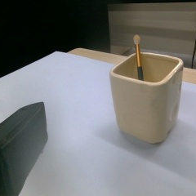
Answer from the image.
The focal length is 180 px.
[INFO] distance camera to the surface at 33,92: 0.459 metres
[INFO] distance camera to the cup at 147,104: 0.217 metres
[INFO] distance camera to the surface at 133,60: 0.274 metres
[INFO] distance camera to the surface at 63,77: 0.493 metres
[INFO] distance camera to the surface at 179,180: 0.216 metres
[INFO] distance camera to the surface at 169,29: 1.383 metres
